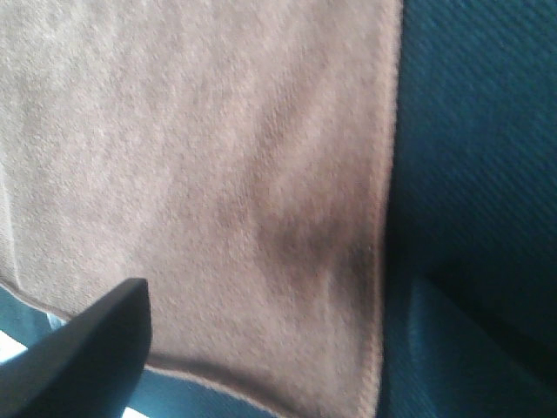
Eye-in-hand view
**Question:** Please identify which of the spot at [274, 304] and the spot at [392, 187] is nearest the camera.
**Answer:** spot at [392, 187]

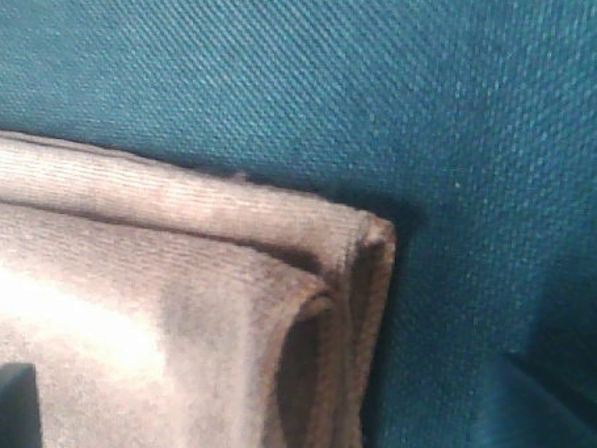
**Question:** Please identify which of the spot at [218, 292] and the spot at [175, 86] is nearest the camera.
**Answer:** spot at [218, 292]

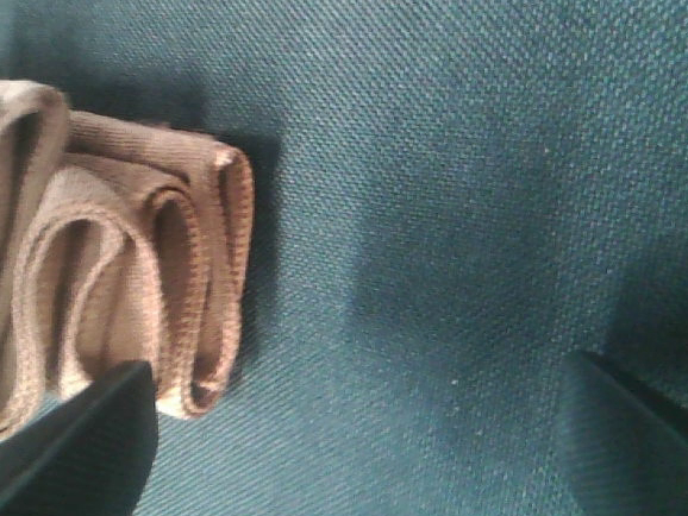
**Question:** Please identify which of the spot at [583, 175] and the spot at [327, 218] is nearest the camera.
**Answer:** spot at [583, 175]

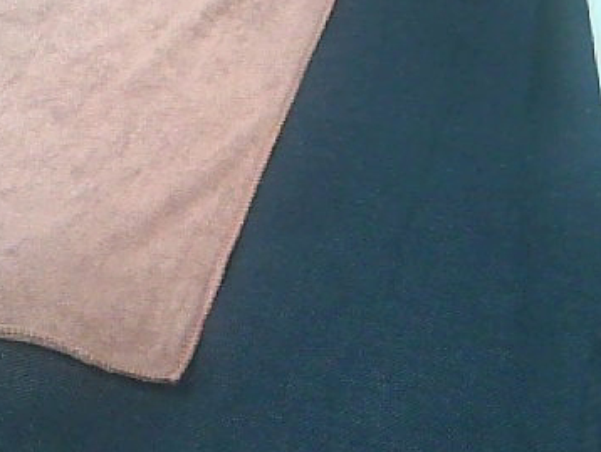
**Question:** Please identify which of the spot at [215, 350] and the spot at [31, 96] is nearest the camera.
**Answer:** spot at [215, 350]

